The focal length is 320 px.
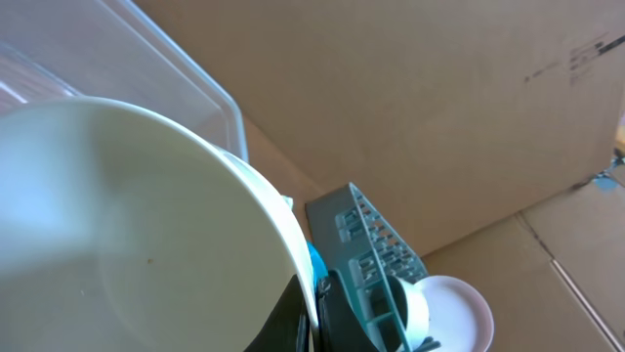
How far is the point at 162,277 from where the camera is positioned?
0.440 ft

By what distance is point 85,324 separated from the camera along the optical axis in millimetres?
125

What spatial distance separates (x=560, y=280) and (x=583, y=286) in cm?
5.7

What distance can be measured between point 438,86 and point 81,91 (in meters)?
0.63

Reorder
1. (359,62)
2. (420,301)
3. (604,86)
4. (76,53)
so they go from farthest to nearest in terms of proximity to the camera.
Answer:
(604,86) > (359,62) > (420,301) > (76,53)

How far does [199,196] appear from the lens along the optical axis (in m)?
0.12

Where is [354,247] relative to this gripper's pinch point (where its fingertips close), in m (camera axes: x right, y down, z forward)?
(0.071, 0.088, 0.453)

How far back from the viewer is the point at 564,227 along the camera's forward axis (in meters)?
1.08

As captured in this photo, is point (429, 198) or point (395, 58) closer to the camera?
point (395, 58)

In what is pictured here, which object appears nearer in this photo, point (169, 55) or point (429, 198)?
point (169, 55)

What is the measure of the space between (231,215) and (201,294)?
4.0cm

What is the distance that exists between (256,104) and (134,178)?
1.720ft

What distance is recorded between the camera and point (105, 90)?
29.3cm

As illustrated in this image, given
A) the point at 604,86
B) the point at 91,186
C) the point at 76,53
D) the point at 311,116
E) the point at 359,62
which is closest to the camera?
the point at 91,186

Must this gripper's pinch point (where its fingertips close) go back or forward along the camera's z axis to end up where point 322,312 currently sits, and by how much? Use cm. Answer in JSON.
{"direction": "back", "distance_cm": 2.5}

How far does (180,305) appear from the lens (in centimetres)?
13.5

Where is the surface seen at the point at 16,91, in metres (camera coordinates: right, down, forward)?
(-0.230, -0.066, 0.244)

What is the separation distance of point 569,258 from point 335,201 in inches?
36.19

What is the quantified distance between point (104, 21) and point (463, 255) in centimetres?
128.9

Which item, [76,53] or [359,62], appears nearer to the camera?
[76,53]

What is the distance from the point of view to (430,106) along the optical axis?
0.71 metres

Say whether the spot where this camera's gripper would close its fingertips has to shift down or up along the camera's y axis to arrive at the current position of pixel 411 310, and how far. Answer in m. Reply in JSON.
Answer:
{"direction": "down", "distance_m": 0.158}

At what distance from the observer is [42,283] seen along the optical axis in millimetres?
117

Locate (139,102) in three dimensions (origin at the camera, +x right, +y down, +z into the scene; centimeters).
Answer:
(-17.0, -7.3, 30.8)

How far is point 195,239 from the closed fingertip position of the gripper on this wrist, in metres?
0.06

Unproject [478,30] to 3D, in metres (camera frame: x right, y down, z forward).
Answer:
(0.317, -0.281, 0.605)

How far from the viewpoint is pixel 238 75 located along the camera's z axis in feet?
1.89
